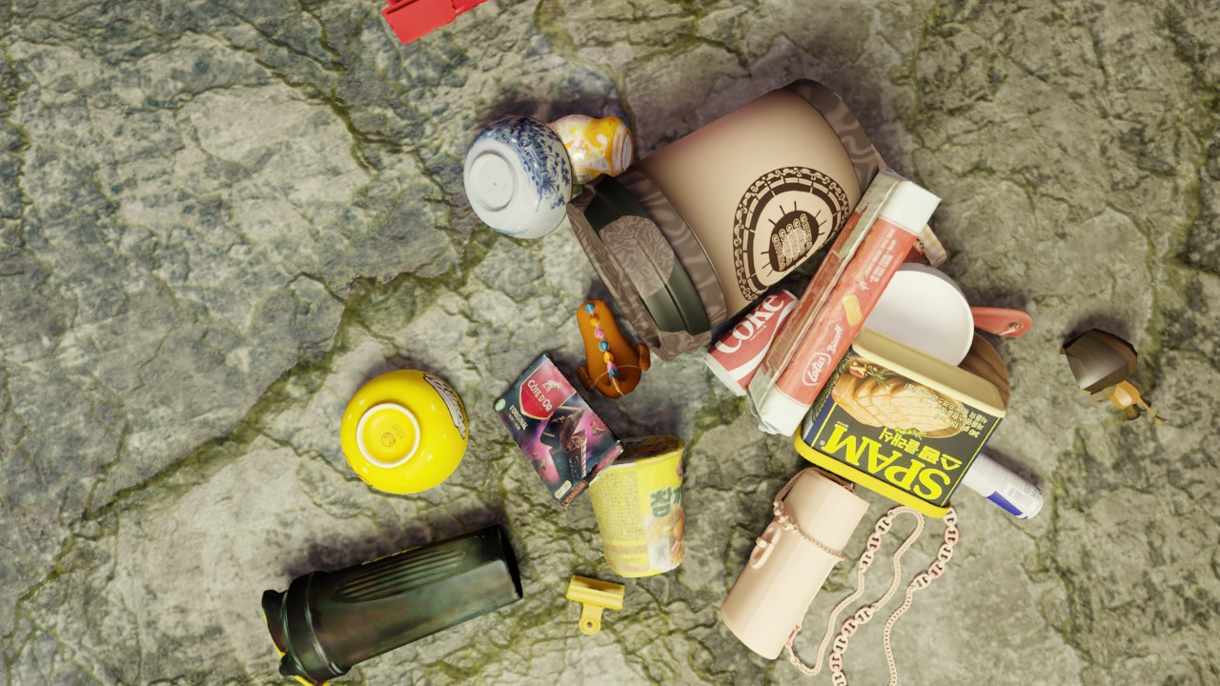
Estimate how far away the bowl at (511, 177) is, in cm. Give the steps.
Endpoints: (519, 116), (520, 238)
Actual size ≈ 11.0 cm
Size in the image = sqrt((520 - 519)^2 + (238 - 116)^2) = 122 px
Focal length ≈ 870 px
Distance = focal length * actual size / size in the image = 870 * 11.0 / 122 = 78.4 cm
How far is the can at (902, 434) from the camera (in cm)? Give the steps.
Endpoints: (978, 334), (880, 494)
Actual size ≈ 15.5 cm
Size in the image = sqrt((978 - 880)^2 + (494 - 334)^2) = 188 px
Distance = focal length * actual size / size in the image = 870 * 15.5 / 188 = 71.7 cm
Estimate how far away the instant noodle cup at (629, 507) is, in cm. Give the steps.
Endpoints: (636, 437), (636, 578)
Actual size ≈ 12.5 cm
Size in the image = 578 - 437 = 141 px
Distance = focal length * actual size / size in the image = 870 * 12.5 / 141 = 77.1 cm
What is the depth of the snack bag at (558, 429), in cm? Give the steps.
Endpoints: (513, 383), (595, 478)
Actual size ≈ 11.1 cm
Size in the image = sqrt((595 - 513)^2 + (478 - 383)^2) = 125 px
Distance = focal length * actual size / size in the image = 870 * 11.1 / 125 = 77.3 cm
